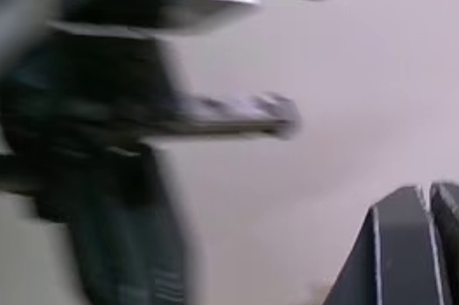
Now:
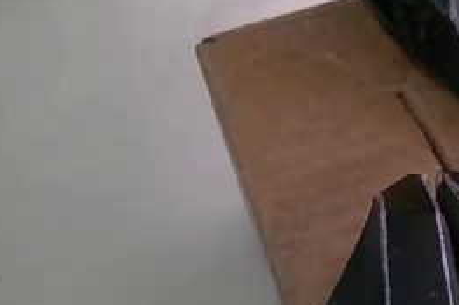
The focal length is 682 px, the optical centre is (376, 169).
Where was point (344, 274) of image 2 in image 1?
on the gripper
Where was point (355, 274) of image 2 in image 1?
on the gripper
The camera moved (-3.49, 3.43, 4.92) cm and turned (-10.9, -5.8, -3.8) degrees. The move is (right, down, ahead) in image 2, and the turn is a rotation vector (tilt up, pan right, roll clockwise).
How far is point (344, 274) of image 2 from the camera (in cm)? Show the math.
Same point in image 1: it moves with the camera, so can't triangulate
Estimated depth ≈ 7.1 cm
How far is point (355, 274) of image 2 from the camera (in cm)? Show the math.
Same point in image 1: it moves with the camera, so can't triangulate
Estimated depth ≈ 7.1 cm
